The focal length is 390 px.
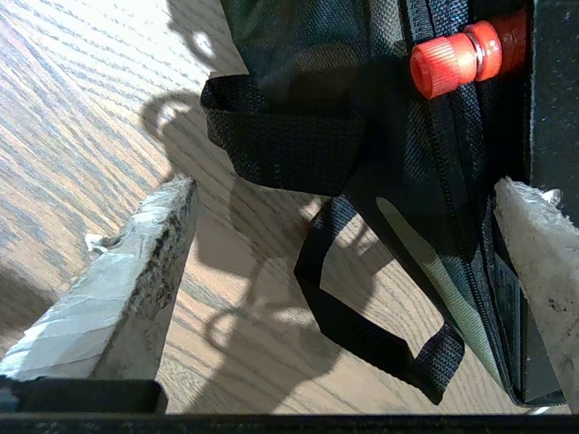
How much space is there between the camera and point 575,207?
0.386 ft

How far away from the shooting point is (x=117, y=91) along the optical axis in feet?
0.762

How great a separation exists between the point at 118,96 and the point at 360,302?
251 mm

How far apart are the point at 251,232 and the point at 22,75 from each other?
167 millimetres

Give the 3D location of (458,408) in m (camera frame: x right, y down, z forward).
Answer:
(0.215, 0.244, 0.472)

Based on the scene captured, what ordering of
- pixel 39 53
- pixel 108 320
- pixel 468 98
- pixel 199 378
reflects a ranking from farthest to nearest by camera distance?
pixel 199 378
pixel 39 53
pixel 468 98
pixel 108 320

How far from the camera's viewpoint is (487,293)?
0.468ft

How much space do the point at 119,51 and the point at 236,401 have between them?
34.4 centimetres

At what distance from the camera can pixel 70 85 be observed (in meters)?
0.228

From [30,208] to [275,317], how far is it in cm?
20.3

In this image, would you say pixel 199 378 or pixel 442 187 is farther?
pixel 199 378

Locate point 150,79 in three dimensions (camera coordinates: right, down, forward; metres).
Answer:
(-0.081, -0.081, 0.231)

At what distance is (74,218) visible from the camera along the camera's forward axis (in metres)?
0.274

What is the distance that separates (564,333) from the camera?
3.16 inches

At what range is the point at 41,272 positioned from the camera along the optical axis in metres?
0.295

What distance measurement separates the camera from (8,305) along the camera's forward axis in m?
0.308

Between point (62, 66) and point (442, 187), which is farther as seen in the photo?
point (62, 66)
